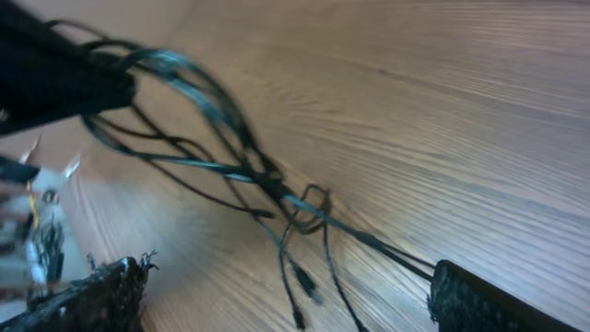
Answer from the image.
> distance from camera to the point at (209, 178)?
About 57.1 centimetres from the camera.
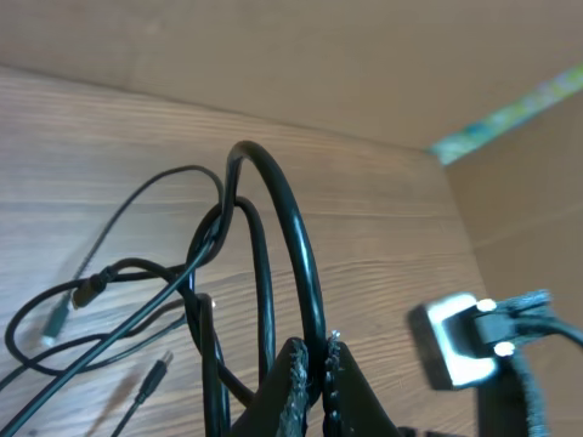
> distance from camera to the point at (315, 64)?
About 56.3 centimetres from the camera.
